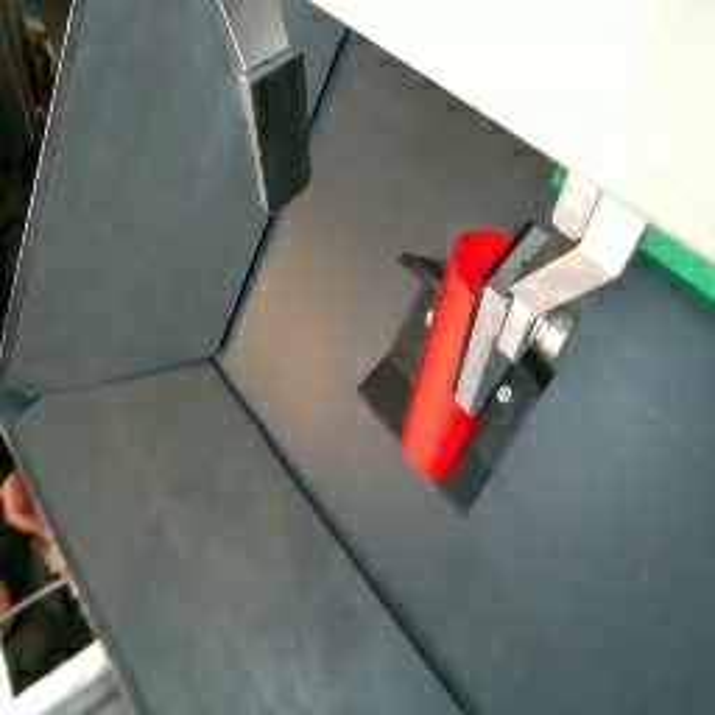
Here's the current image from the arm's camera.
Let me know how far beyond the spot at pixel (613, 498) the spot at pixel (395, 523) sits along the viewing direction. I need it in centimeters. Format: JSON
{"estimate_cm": 9.2}

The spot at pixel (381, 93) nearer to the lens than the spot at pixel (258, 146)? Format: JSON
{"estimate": false}

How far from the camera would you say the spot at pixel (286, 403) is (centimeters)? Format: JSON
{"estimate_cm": 47.1}

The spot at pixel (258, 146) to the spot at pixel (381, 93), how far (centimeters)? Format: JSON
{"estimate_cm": 28.4}

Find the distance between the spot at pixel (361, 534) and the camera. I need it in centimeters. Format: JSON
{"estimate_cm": 43.6}

